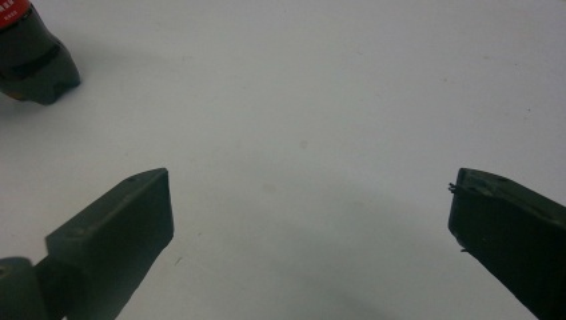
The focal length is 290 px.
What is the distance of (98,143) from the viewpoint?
225 mm

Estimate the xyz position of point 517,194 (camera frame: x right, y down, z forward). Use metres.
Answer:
(0.059, 0.008, 0.072)

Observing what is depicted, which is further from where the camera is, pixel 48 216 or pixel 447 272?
pixel 48 216

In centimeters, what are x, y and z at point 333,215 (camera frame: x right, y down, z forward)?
(3.2, 3.4, 17.9)

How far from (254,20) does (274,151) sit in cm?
17.8

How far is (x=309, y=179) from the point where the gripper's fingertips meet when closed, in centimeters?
8.2

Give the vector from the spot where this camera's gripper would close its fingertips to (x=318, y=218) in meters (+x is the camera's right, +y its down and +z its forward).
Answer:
(0.013, 0.027, 0.066)

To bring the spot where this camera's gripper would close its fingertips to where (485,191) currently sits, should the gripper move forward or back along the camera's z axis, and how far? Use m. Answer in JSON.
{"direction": "back", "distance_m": 0.035}

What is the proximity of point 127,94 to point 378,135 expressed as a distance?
0.710 feet

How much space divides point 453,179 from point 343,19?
201 mm

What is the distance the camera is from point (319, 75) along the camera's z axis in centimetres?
25.3

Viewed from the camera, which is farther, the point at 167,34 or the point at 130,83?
the point at 167,34

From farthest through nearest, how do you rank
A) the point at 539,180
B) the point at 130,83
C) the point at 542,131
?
the point at 130,83 → the point at 542,131 → the point at 539,180

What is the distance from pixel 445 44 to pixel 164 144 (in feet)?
0.858

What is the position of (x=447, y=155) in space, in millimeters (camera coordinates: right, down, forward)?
(114, -4, 198)

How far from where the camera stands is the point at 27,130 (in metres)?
0.239

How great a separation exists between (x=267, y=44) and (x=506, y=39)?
222 mm

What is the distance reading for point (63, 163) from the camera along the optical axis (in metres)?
0.216

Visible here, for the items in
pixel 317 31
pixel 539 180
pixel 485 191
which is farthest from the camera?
pixel 317 31

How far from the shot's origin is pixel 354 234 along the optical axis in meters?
0.171

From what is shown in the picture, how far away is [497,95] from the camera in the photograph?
0.225 m

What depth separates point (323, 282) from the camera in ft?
0.515

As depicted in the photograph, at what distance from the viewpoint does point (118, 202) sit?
7.0 cm

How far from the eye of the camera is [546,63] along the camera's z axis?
0.795 feet

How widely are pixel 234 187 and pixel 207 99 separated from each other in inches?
3.63

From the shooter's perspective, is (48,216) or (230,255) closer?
(230,255)

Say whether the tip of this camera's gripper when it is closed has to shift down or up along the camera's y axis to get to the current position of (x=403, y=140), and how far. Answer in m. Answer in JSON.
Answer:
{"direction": "up", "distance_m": 0.023}
